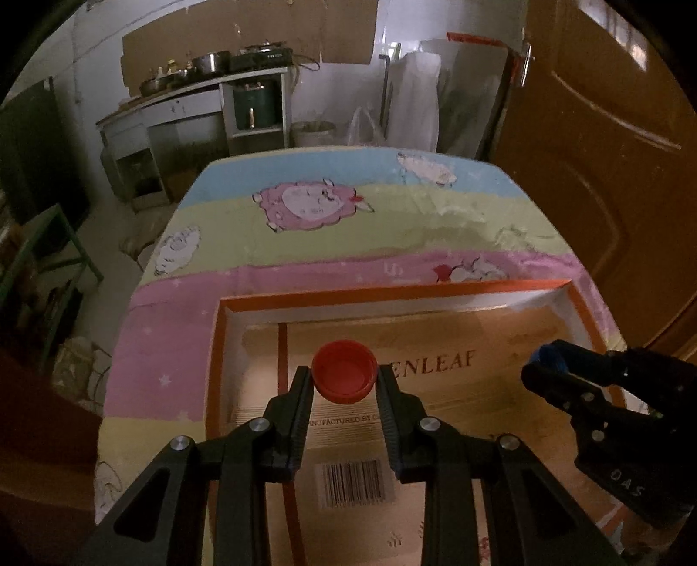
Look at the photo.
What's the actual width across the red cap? 2.9 centimeters
